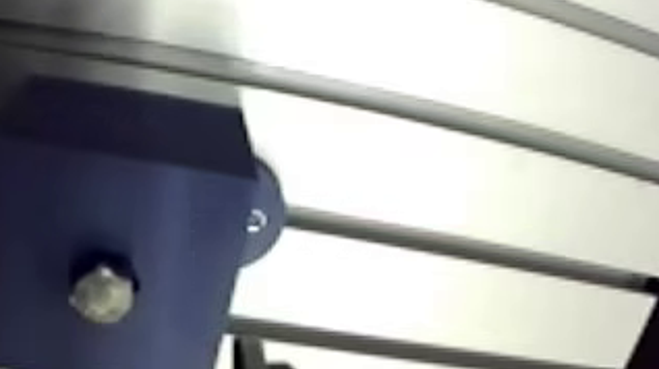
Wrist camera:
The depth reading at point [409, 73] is 28.2 cm.
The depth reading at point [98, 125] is 22.3 cm.
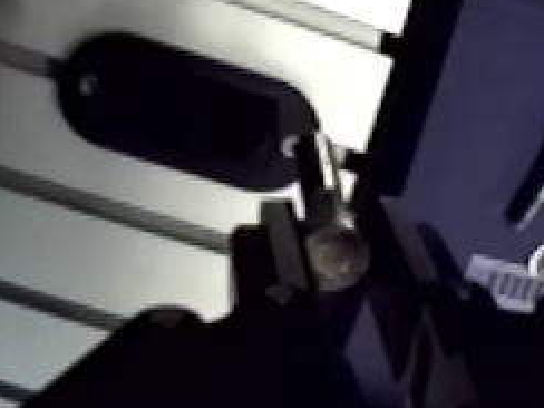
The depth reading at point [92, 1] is 31.4 cm.
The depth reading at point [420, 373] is 14.5 cm.
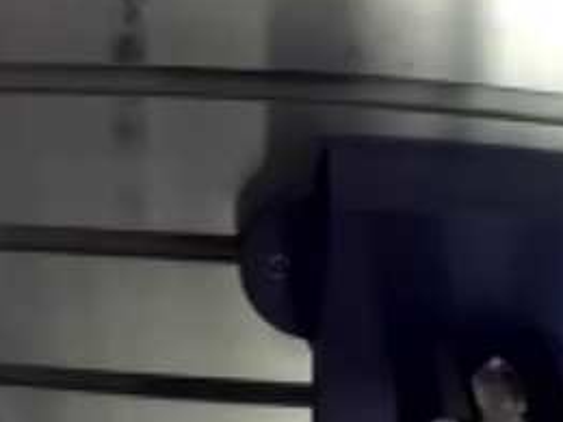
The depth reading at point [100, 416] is 27.0 cm.
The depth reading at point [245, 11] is 22.2 cm.
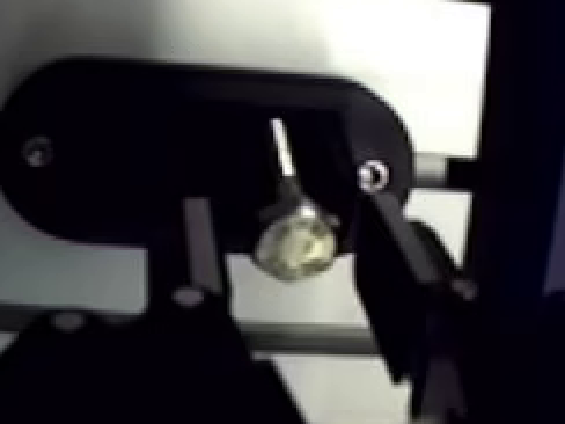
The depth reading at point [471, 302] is 14.2 cm.
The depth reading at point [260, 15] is 21.3 cm.
